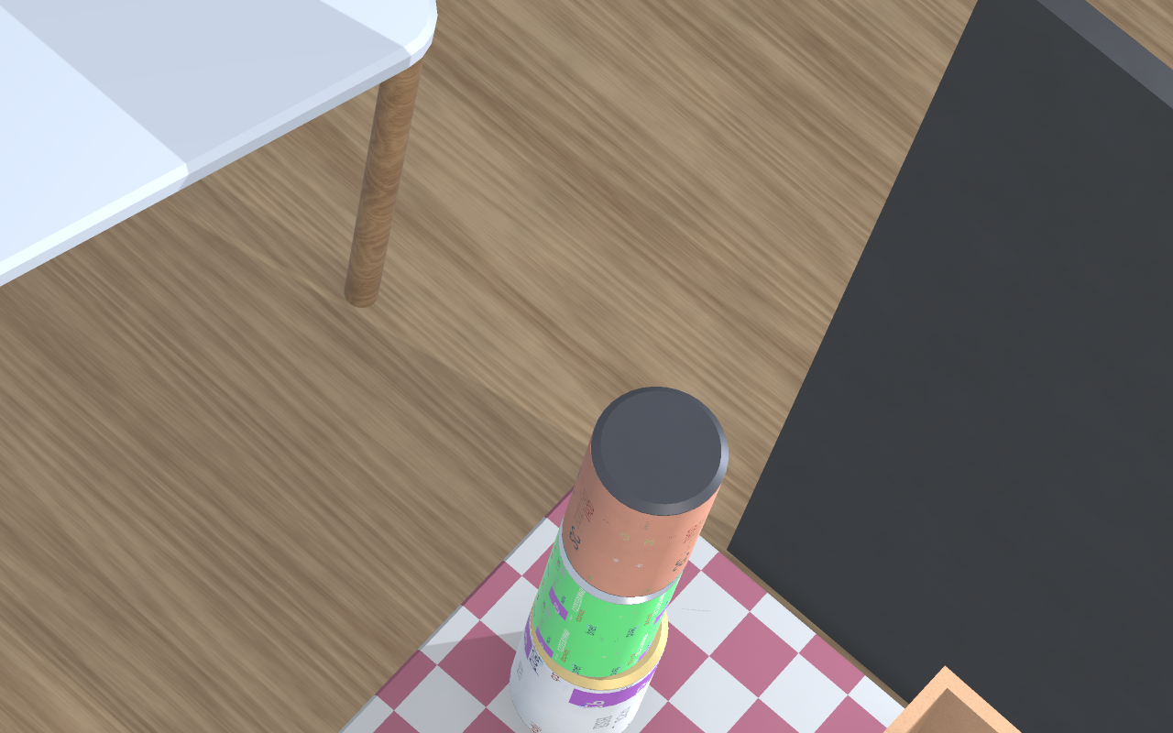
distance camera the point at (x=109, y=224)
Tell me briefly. About 2.65 m from the camera.
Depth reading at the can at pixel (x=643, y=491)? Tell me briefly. Roughly 1.83 m from the viewpoint.
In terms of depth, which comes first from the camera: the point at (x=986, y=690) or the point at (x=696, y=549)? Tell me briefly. That's the point at (x=696, y=549).
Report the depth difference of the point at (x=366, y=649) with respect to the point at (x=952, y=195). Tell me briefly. Around 0.58 m deeper.
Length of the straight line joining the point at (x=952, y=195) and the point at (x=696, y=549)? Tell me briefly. About 0.36 m, straight-line.
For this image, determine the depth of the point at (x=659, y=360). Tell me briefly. That's 3.15 m.
